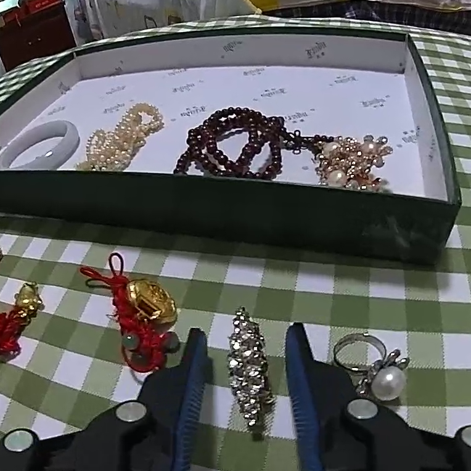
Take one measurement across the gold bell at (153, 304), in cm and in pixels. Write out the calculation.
Actual span ≈ 2.3 cm
Endpoints: (130, 281), (172, 323)
Apparent span = √((172 - 130)² + (323 - 281)²) = 59 px
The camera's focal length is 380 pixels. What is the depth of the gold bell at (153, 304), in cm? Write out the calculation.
Distance = focal length × actual span / apparent span = 380 × 2.3 / 59 = 14.8 cm
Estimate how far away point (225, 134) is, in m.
0.227
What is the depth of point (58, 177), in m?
0.164
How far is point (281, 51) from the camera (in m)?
0.289
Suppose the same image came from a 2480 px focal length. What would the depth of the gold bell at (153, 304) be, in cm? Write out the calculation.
Distance = focal length × actual span / apparent span = 2480 × 2.3 / 59 = 96.7 cm
